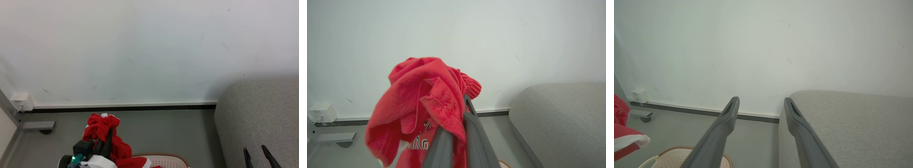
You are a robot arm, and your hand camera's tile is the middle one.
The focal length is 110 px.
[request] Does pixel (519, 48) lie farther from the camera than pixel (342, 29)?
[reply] Yes.
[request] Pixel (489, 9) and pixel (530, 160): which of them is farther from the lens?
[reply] Pixel (530, 160).
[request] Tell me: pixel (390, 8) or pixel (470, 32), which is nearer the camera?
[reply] Pixel (390, 8).
